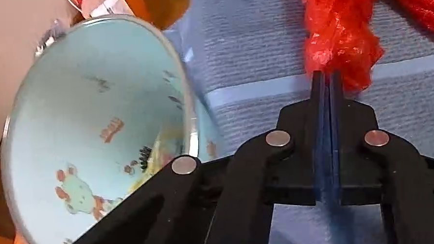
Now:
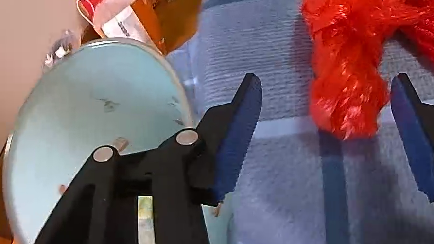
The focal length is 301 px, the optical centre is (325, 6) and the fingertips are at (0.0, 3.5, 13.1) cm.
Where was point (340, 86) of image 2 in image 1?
[335, 39]
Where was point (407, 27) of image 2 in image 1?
out of view
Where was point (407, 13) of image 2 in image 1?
out of view
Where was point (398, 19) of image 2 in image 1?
out of view
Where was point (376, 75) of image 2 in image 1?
[368, 31]
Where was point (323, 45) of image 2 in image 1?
[316, 3]
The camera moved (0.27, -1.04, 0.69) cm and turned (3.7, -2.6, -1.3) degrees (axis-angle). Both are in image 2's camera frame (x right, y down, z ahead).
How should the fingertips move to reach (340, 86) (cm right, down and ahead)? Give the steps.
Match in image 1: (335, 39)
Lens distortion: too large to triangulate
Depth by eye ≈ 12.9 cm
Right of the camera = (x - centre x) × depth / focal length = (340 - 325) × 12.9 / 301 = 0.6 cm
Down from the camera = (y - centre y) × depth / focal length = (86 - 6) × 12.9 / 301 = 3.4 cm
Offset = (right, down, depth) - fingertips = (0.6, 3.4, 12.9) - (0.0, 3.5, 13.1) = (0.6, -0.1, -0.2) cm
Between the fingers? yes
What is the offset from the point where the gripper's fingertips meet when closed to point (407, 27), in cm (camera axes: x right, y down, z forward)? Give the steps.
Match in image 1: out of view, so can't triangulate
Depth by eye ≈ 17.9 cm
Right of the camera = (x - centre x) × depth / focal length = (407 - 325) × 17.9 / 301 = 4.9 cm
Down from the camera = (y - centre y) × depth / focal length = (27 - 6) × 17.9 / 301 = 1.2 cm
Offset = (right, down, depth) - fingertips = (4.9, 1.2, 17.9) - (0.0, 3.5, 13.1) = (4.9, -2.3, 4.8) cm
Between the fingers? no
